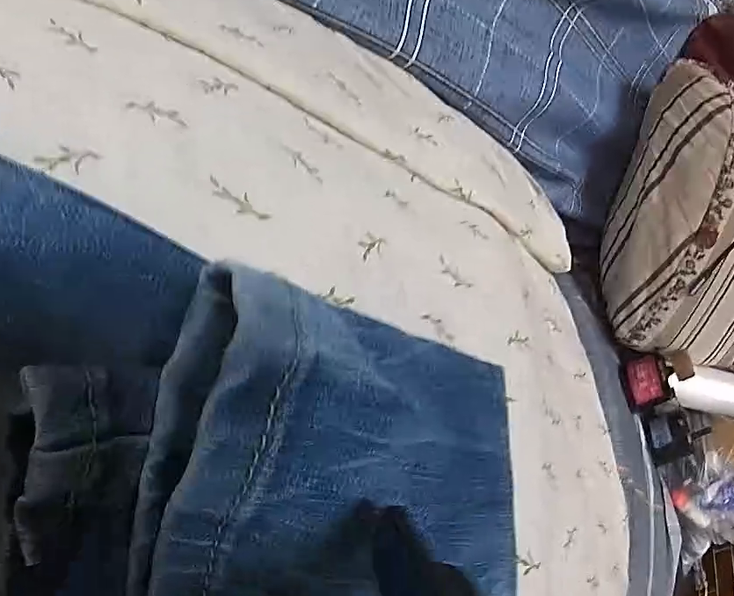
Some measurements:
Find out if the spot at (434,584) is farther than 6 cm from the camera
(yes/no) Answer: yes
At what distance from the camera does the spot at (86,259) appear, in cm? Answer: Roughly 11.4 cm from the viewpoint.
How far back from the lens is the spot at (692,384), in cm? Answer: Approximately 56.8 cm.
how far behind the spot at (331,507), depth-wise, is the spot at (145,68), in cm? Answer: It's 9.2 cm deeper.
